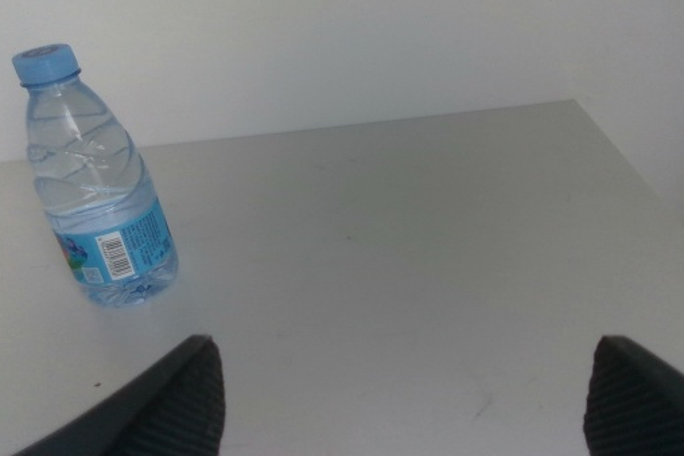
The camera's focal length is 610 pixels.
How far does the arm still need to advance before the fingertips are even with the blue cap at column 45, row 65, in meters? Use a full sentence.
To be level with the blue cap at column 45, row 65, the gripper must still advance 0.24 m.
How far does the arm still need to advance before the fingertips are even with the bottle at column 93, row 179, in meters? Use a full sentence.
To be level with the bottle at column 93, row 179, the gripper must still advance 0.24 m.
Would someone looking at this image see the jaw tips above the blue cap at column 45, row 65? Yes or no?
No.
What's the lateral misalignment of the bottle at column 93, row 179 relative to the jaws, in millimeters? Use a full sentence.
The sideways correction needed to align the end effector with the bottle at column 93, row 179 is 172 mm to the left.
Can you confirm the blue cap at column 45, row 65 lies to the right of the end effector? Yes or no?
No
